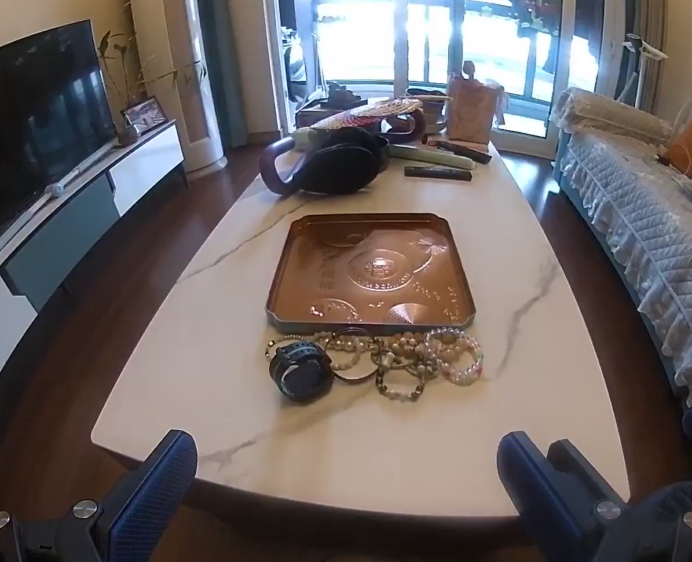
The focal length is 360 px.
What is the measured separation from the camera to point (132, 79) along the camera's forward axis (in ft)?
4.450

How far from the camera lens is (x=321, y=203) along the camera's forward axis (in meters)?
0.662

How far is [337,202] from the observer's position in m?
0.660

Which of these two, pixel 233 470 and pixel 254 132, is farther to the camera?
pixel 254 132

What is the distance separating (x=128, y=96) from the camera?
4.454 feet

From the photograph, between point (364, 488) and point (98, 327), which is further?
point (98, 327)

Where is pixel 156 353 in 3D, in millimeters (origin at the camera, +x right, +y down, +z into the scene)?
(-241, 86, 399)

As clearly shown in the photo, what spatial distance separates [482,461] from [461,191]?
55.0 centimetres

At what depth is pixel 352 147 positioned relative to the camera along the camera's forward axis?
590mm

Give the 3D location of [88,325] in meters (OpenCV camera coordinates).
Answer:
(-0.931, 0.128, 1.036)

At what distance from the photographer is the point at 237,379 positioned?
366mm

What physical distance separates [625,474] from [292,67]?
304.2 cm

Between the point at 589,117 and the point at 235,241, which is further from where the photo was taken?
the point at 589,117

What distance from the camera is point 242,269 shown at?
51.8 cm

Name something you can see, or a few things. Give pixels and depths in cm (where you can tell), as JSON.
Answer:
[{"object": "dark brown-and-black bag", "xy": [327, 165], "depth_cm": 60.7}, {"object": "square copper-coloured embossed metal tray", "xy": [286, 260], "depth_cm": 52.2}, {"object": "thin dark bangle", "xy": [356, 359]}, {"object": "white marble-look table", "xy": [506, 307], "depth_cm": 43.6}, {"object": "pink-and-white beaded bracelet", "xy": [457, 356]}]

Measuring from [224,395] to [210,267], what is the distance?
24.1 centimetres

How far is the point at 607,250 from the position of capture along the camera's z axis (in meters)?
1.101

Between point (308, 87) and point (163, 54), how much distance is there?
1.777 metres
